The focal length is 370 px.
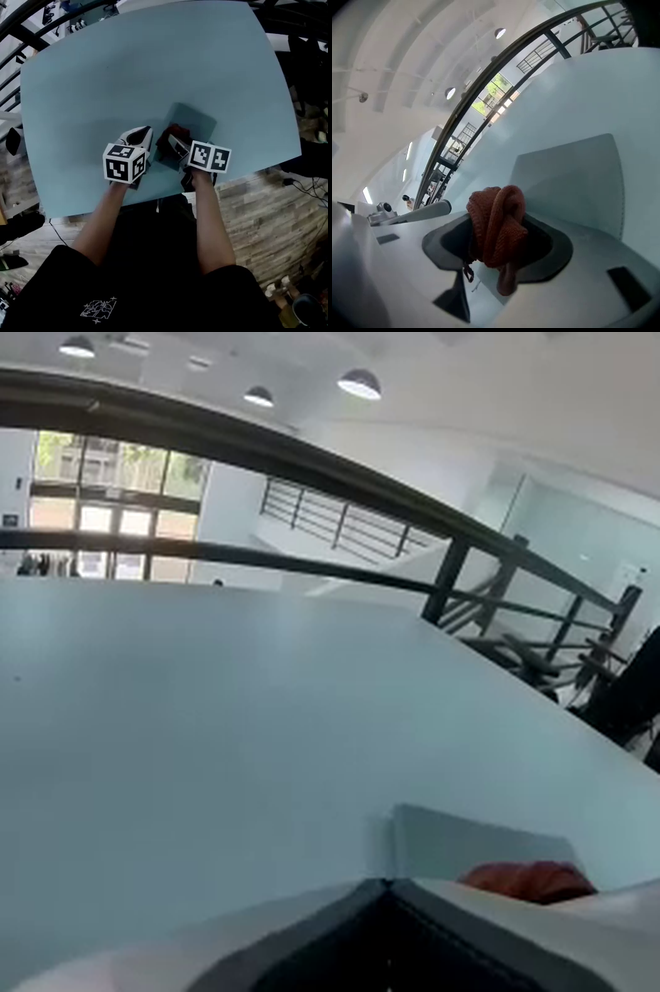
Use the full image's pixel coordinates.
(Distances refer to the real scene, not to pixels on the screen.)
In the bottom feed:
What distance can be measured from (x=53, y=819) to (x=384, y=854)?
19.1 cm

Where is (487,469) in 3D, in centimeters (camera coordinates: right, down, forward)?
(174.1, -224.1, 380.1)

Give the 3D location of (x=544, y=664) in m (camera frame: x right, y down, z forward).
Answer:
(0.679, -0.001, 1.064)

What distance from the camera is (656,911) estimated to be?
7.8 cm

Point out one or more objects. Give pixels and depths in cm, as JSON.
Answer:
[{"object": "dark railing", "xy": [78, 407], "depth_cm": 43.9}, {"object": "cloth", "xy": [530, 876], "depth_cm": 12.5}]

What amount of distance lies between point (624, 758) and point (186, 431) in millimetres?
872

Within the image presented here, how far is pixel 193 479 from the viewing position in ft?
20.344

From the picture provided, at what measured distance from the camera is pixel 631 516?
3.631 metres

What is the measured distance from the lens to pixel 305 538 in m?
5.928

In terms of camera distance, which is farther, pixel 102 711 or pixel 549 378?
pixel 549 378

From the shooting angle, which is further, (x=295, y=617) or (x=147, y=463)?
(x=147, y=463)

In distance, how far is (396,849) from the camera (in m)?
0.214

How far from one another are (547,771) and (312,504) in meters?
6.028

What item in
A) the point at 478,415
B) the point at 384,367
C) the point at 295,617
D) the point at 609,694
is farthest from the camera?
the point at 384,367

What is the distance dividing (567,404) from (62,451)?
244.45 inches

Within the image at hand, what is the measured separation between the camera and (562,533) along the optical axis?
4267 mm

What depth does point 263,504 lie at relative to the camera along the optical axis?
21.469 ft

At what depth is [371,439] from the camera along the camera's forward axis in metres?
4.874
